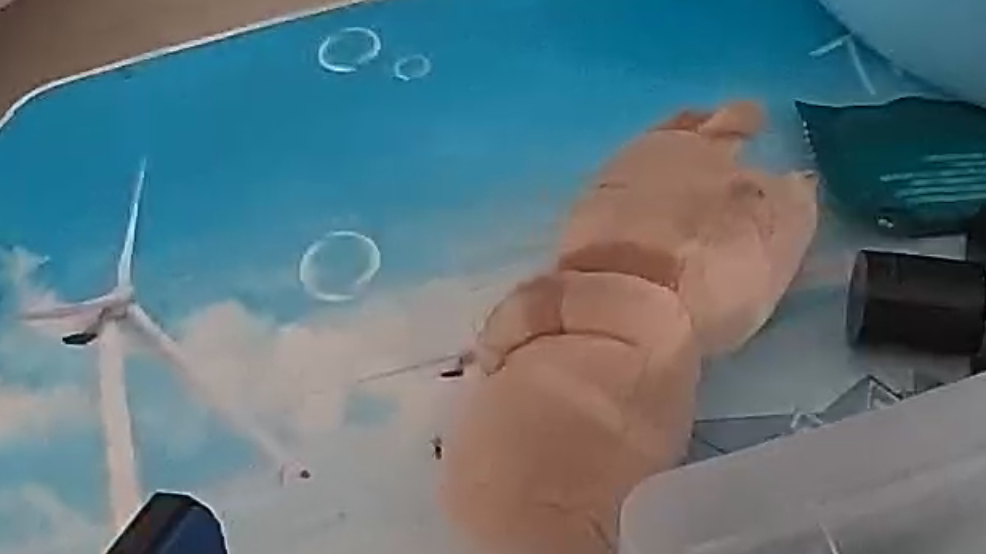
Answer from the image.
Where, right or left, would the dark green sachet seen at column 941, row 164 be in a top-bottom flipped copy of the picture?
right
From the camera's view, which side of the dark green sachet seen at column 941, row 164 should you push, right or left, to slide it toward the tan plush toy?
right
